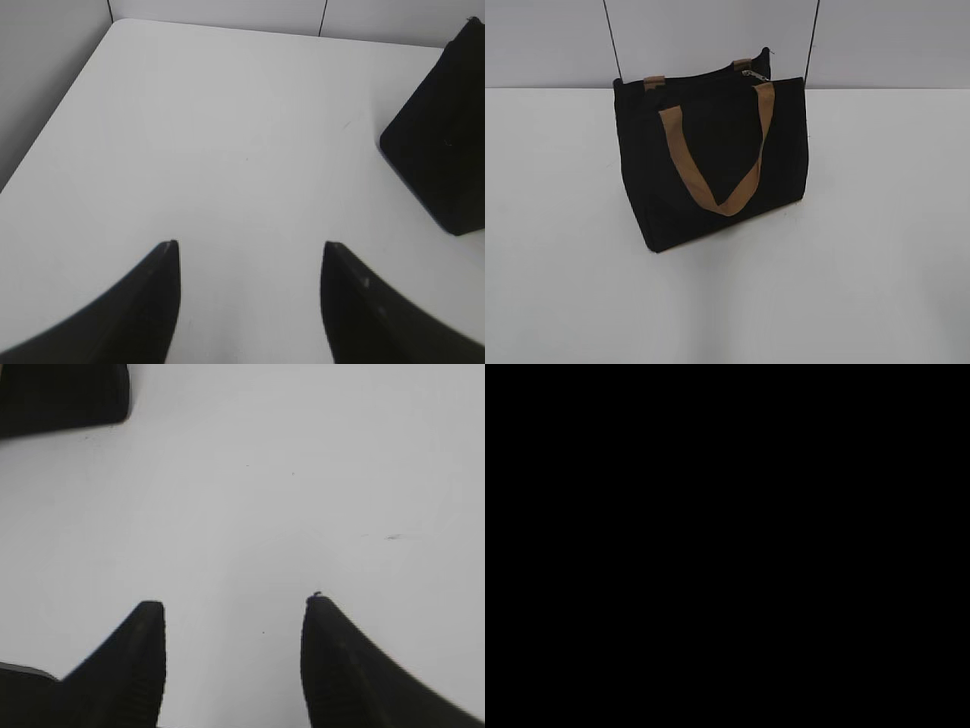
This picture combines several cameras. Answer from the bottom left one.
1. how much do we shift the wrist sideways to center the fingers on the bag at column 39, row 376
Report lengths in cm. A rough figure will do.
left: 15 cm
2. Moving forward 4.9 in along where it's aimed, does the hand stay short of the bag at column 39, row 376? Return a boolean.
true
